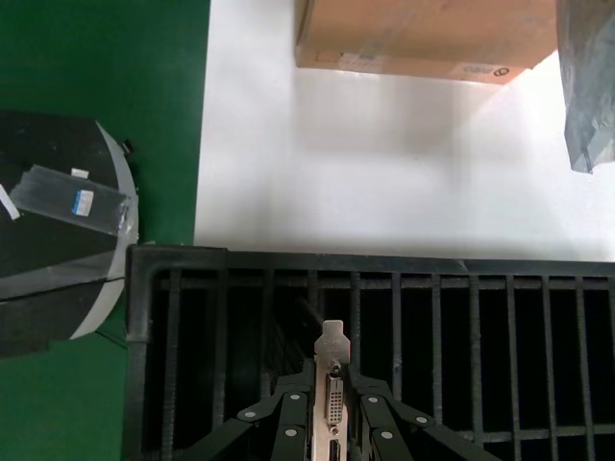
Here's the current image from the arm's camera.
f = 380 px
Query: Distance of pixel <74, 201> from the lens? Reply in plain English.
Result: It's roughly 77.2 cm from the lens.
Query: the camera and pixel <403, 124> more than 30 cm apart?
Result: Yes.
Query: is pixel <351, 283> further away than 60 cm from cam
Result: No.
